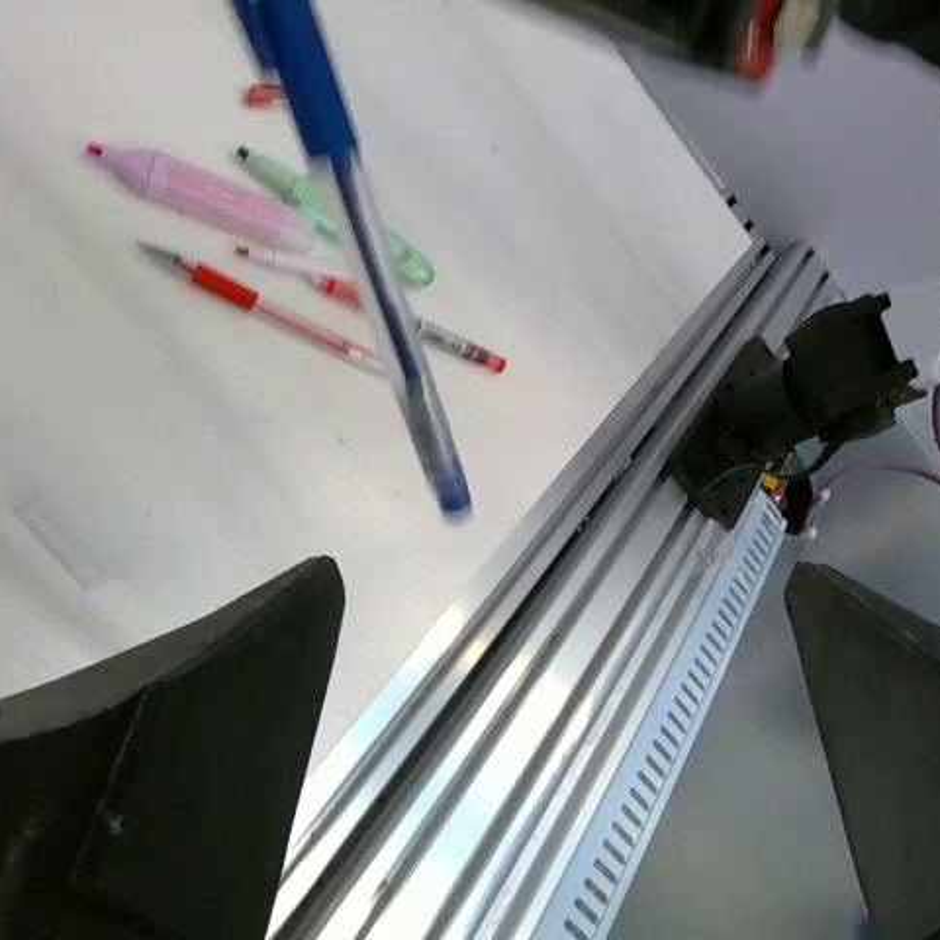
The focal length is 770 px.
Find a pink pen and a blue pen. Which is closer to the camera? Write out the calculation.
Pink pen: at (196, 187), depth ≈ 36.0 cm
Blue pen: at (375, 273), depth ≈ 15.0 cm
Depths: 15.0 < 36.0
Answer: blue pen
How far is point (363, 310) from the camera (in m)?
0.410
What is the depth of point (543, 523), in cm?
44.8
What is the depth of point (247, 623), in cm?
10.5
